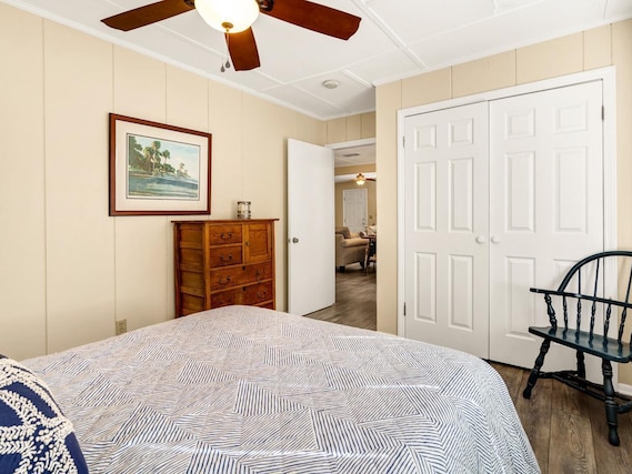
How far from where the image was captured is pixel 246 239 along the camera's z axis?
10.1 ft

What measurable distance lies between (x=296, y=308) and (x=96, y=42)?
298 centimetres

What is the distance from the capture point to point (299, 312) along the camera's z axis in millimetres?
4073

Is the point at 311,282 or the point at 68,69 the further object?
the point at 311,282

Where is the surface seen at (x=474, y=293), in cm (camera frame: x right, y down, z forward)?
(130, 46, 290)

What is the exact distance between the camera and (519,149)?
8.75ft

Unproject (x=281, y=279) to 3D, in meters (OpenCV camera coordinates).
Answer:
(-0.39, 0.48, 3.99)

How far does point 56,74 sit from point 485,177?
3125mm

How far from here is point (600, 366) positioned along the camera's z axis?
2413 millimetres

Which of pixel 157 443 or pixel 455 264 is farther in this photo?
pixel 455 264

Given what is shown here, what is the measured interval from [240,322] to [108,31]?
2.27 m

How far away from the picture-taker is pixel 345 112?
4382 millimetres

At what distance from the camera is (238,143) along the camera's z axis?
11.7ft

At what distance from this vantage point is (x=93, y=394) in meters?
1.01

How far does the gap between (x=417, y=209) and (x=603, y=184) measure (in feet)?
4.25

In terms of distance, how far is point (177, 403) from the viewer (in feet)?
3.16

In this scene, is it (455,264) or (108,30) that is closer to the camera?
(108,30)

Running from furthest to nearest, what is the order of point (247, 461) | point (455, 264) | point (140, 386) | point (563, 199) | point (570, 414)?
point (455, 264) > point (563, 199) > point (570, 414) > point (140, 386) > point (247, 461)

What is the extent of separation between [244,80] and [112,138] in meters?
1.37

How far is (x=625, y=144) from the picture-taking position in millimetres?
2308

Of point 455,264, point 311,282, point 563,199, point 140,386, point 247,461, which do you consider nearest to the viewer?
point 247,461

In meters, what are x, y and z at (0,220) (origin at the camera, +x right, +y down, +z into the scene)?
(-1.85, -0.10, 2.05)

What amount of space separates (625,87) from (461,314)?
1928 mm
